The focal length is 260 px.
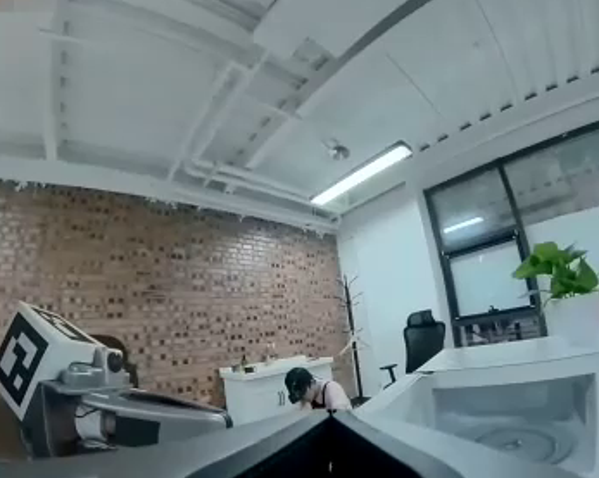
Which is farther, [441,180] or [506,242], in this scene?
[441,180]

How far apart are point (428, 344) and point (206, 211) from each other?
270.0 cm

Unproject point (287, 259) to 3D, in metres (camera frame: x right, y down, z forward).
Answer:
(-0.150, 0.248, 3.199)

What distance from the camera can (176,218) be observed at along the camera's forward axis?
2.558 metres

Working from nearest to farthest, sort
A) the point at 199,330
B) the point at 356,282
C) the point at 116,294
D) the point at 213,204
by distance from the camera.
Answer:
the point at 116,294 → the point at 199,330 → the point at 213,204 → the point at 356,282

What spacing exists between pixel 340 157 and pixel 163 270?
74.36 inches

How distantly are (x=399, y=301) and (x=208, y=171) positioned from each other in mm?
2502

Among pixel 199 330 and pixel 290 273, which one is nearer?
pixel 199 330

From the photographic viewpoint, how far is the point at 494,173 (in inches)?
97.84

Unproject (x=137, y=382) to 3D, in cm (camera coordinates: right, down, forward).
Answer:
(-92.6, 74.1, 120.6)

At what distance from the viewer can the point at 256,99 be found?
1895 mm

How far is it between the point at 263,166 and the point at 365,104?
4.121ft

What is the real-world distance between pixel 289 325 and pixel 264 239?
1.045m

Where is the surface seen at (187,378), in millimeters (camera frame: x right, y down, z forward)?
(-1036, 1194, 2044)

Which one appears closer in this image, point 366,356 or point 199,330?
point 199,330

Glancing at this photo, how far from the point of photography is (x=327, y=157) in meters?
2.904

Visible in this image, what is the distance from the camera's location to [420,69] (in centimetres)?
184.0

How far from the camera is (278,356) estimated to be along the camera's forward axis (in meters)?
2.645

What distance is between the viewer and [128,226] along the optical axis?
2.247 metres

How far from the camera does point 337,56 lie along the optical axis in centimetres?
144.6

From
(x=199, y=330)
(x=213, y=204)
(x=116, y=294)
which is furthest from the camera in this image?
(x=213, y=204)

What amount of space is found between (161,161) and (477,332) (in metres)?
3.817

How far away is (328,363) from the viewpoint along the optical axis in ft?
7.970
